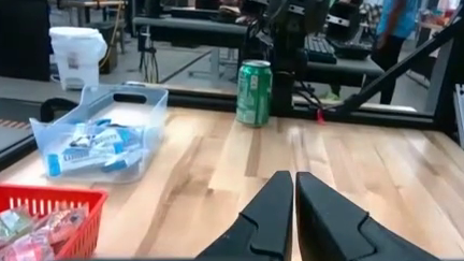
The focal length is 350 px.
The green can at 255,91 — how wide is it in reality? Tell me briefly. The green can at 255,91 is approximately 6 centimeters in width.
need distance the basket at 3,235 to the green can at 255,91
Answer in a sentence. Between the basket at 3,235 and the green can at 255,91, the distance is 44 centimeters.
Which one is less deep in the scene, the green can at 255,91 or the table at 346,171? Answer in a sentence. Between the green can at 255,91 and the table at 346,171, the one that comes first in depth is the table.
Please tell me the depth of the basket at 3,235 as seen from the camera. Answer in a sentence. From the viewpoint of this photo, the basket at 3,235 is 27 centimeters away.
